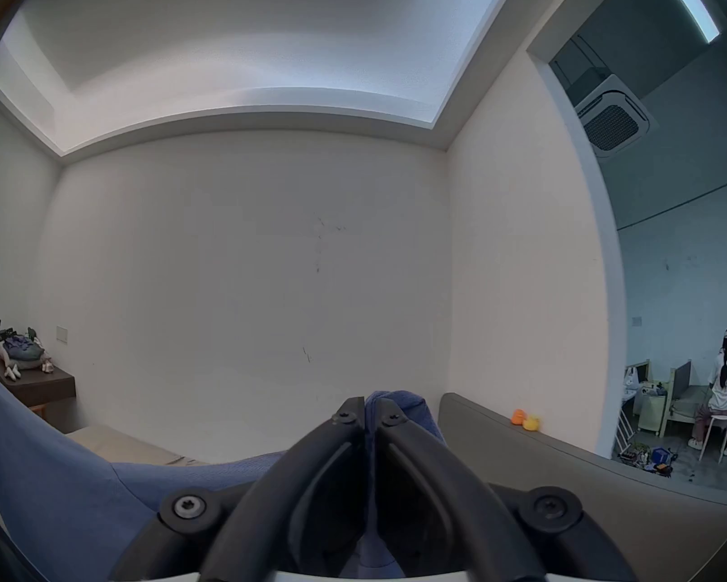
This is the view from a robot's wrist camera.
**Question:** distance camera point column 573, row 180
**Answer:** Roughly 46.5 centimeters

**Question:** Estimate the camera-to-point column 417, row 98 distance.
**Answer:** Roughly 111.3 centimeters

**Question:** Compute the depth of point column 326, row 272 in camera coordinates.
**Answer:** Roughly 112.3 centimeters

